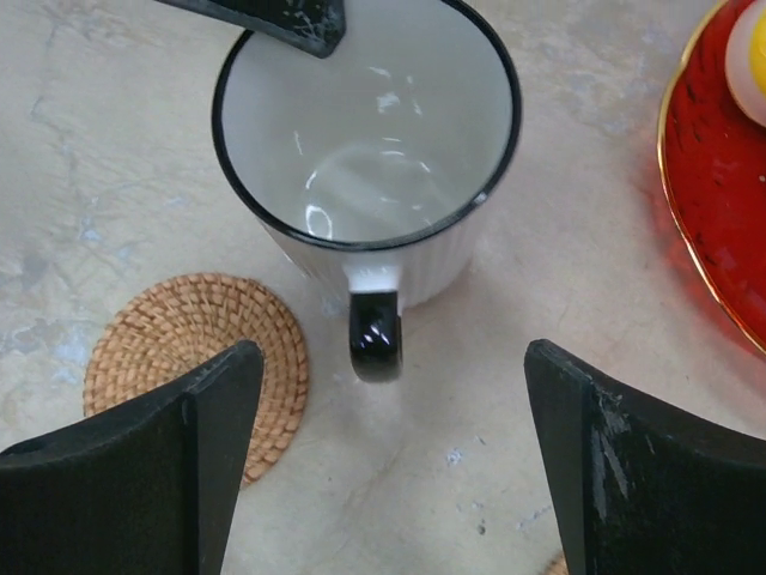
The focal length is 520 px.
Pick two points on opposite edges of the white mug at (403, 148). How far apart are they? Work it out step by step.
Physical size ~ 8.4 cm
Edges: (272, 237), (515, 74)
Apparent size = sqrt((515 - 272)**2 + (237 - 74)**2) = 293 px
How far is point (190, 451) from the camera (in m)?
0.095
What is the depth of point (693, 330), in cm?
24.2
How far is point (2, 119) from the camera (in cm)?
29.4
